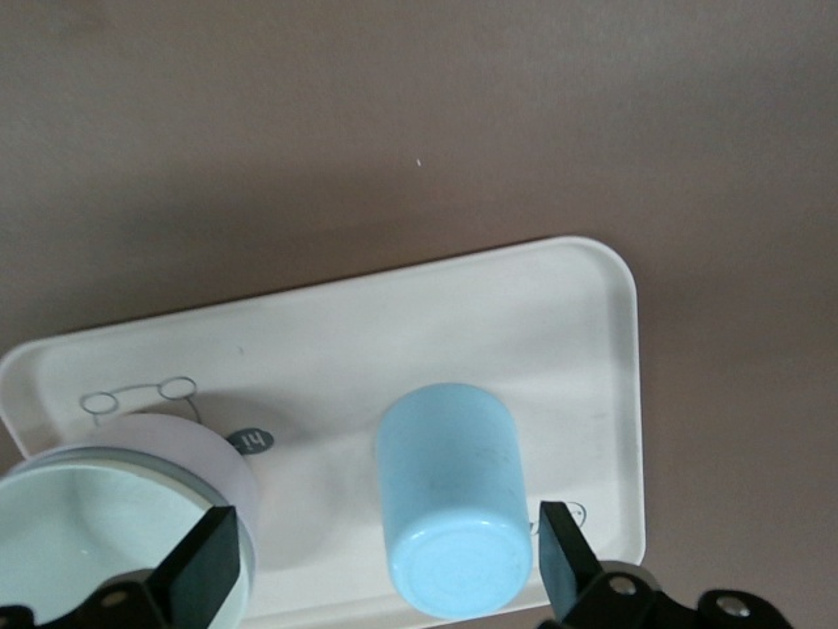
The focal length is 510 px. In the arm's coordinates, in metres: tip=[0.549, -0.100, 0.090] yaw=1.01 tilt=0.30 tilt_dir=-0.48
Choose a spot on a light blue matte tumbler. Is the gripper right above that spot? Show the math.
Light blue matte tumbler: at (451, 498)
Where the gripper would land: (396, 372)
Gap right in the picture ~ 0.022 m
Gap up in the picture ~ -0.019 m
Picture right, in the arm's axes = (cos(yaw), sin(yaw)) = (cos(1.01), sin(1.01)) = (0.532, 0.847)
Picture up, in the arm's axes = (-sin(yaw), cos(yaw)) = (-0.847, 0.532)
Move = gap right * picture right + gap up * picture up = 0.022 * (0.532, 0.847) + (-0.019) * (-0.847, 0.532) = (0.028, 0.009) m
Target = tip + move = (0.549, -0.100) + (0.028, 0.009) = (0.577, -0.091) m
Length of the move = sqrt(0.028**2 + 0.009**2) = 0.029 m
Lined up (within 0.02 m)? 0.029 >= 0.02, so no
